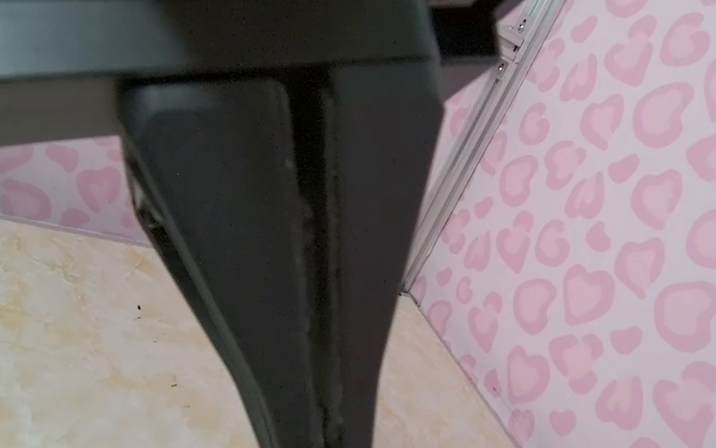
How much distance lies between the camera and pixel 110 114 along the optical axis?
8.1 cm

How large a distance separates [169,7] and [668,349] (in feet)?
2.14

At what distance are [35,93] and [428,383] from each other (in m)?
0.69

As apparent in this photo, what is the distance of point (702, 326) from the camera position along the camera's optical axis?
1.873ft

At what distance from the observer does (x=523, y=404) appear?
0.72 m

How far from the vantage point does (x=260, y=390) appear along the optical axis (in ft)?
0.28

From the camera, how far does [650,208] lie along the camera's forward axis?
0.65m

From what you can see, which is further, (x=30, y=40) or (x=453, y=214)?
(x=453, y=214)

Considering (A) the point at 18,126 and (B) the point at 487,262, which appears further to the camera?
(B) the point at 487,262

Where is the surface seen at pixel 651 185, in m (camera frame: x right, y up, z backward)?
(0.341, 0.038, -0.653)

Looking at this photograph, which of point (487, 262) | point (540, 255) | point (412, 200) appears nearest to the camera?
point (412, 200)

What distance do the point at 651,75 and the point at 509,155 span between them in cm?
21.2

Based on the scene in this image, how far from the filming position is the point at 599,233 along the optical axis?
0.69 meters

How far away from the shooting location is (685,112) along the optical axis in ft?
2.10

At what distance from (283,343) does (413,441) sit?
559 mm

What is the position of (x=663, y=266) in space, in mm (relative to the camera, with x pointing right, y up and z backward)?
(341, -47, -619)

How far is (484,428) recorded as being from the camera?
0.68 metres

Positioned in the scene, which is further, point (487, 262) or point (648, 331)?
point (487, 262)

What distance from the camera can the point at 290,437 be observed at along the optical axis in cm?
8.8

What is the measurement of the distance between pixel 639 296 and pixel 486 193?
28.9cm

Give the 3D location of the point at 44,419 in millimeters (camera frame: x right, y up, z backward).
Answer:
(-246, -145, -419)

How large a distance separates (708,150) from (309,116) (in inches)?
25.83

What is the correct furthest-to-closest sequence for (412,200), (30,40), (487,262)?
(487,262) > (412,200) > (30,40)
